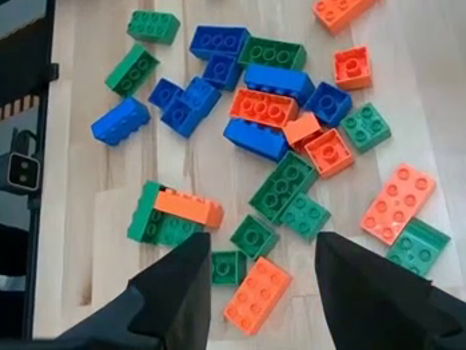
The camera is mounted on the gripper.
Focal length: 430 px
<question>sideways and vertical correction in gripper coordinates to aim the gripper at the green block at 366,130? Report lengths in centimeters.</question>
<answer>11.4 centimetres right / 4.0 centimetres down.</answer>
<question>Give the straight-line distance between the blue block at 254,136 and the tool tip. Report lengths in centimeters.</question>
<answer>31.3 centimetres.</answer>
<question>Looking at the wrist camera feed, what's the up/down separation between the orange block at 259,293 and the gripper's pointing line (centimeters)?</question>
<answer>17.7 centimetres down.</answer>
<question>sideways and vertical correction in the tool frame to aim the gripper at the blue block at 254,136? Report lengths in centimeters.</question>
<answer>1.6 centimetres right / 5.4 centimetres down.</answer>
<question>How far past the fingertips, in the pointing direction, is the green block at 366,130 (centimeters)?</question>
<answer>27.8 centimetres.</answer>
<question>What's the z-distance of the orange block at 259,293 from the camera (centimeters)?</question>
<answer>38.6 centimetres.</answer>
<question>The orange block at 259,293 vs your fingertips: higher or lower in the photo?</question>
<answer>Lower.</answer>
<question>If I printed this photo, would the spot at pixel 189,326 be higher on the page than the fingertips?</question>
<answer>No.</answer>
